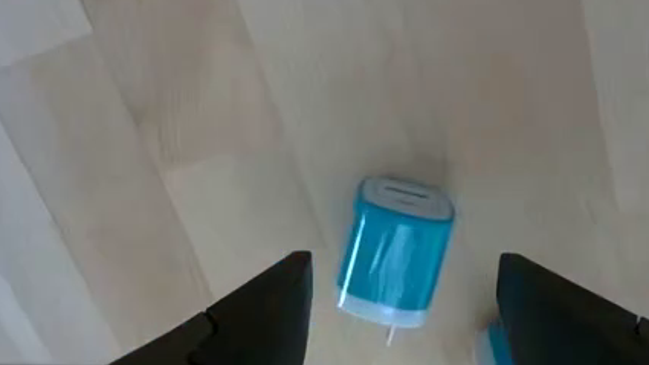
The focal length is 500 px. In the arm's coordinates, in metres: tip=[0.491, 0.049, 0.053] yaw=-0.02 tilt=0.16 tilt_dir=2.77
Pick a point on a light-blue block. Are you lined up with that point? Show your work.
Light-blue block: at (396, 251)
Where the gripper would land: (410, 222)
Offset right in the image ~ -0.004 m
Offset up in the image ~ -0.009 m
Image right, in the arm's axes = (cos(yaw), sin(yaw)) = (cos(-0.02), sin(-0.02)) = (1.000, -0.020)
Image up, in the arm's axes = (-sin(yaw), cos(yaw)) = (0.020, 1.000)
Move = offset right * image right + offset up * image up = -0.004 * (1.000, -0.020) + (-0.009) * (0.020, 1.000) = (-0.004, -0.009) m
Target = tip + move = (0.491, 0.049) + (-0.004, -0.009) = (0.487, 0.040) m
Distance to move = sqrt((-0.004)**2 + (-0.009)**2) = 0.010 m
Lined up (within 0.02 m)? 0.010 < 0.02, so yes
